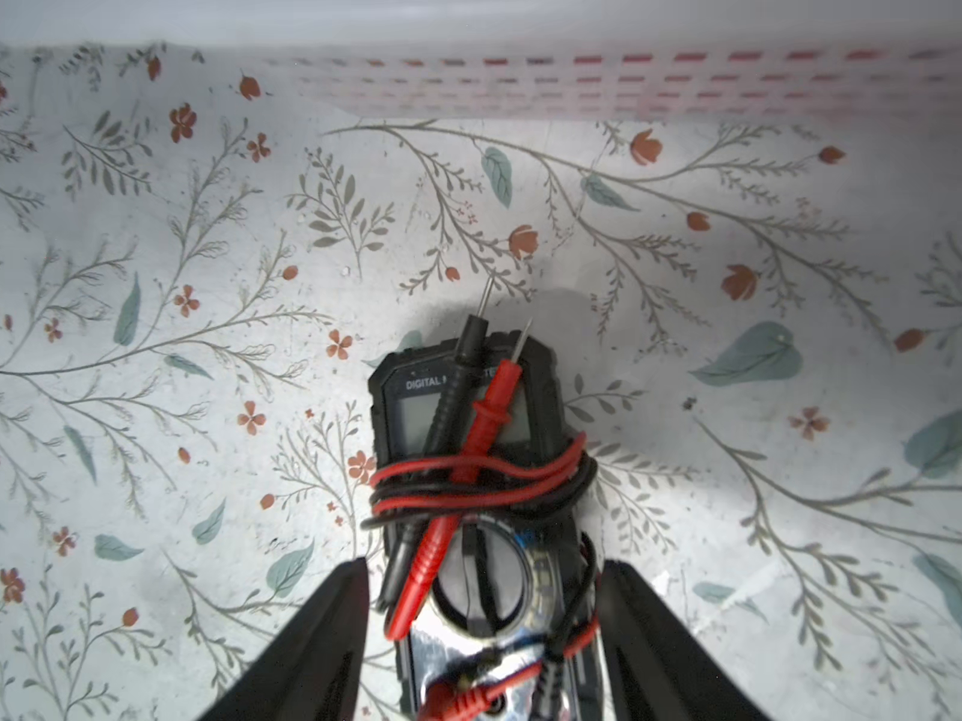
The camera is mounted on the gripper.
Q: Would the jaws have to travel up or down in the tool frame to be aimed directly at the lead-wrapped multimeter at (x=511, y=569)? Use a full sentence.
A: In gripper coordinates, the vertical direction toward the lead-wrapped multimeter at (x=511, y=569) is down.
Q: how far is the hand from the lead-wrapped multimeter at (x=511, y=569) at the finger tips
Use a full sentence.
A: The gap between the jaw tips and the lead-wrapped multimeter at (x=511, y=569) is about 37 mm.
